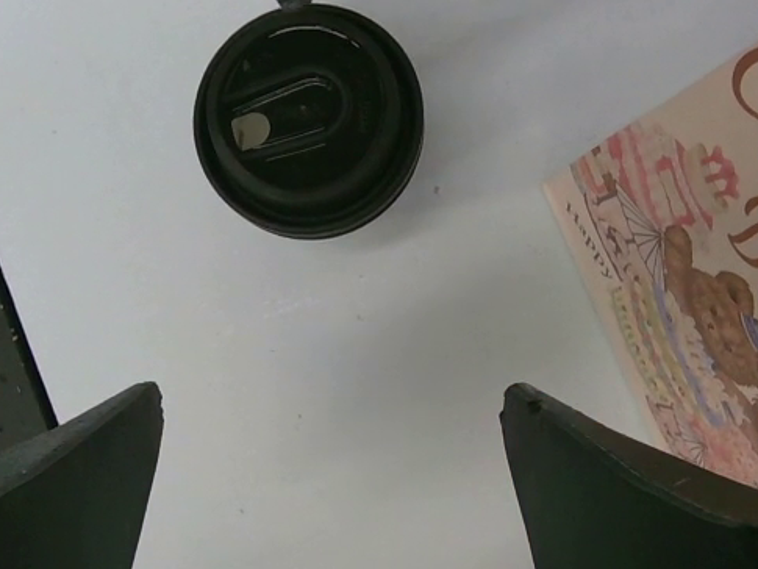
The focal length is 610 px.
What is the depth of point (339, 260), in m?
0.335
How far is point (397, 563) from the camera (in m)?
0.344
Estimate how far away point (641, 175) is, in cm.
21.9
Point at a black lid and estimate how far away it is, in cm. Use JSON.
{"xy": [308, 102], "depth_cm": 22.3}
